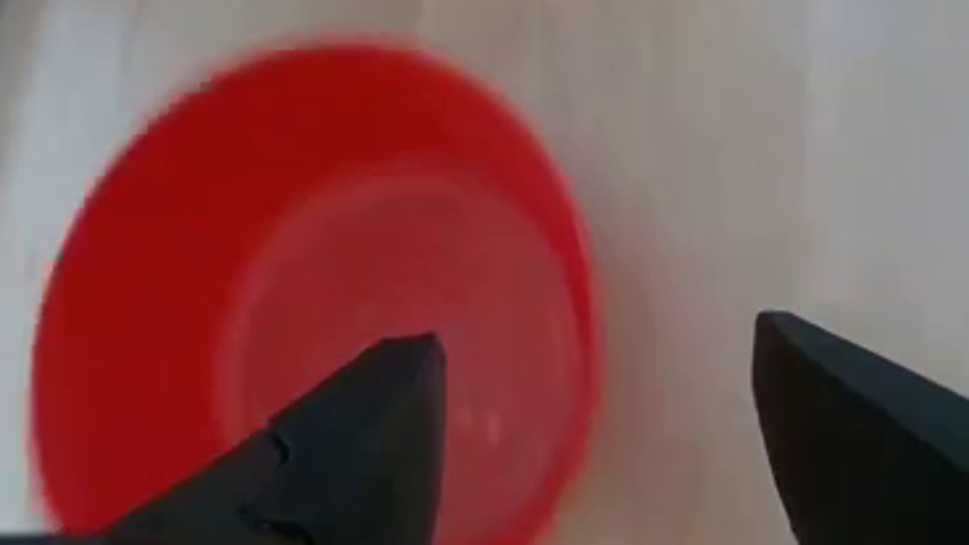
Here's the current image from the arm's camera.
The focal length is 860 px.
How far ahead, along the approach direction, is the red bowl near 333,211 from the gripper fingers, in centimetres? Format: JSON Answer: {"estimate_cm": 8.9}
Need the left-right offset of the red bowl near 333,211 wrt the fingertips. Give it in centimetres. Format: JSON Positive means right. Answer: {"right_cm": -5.2}
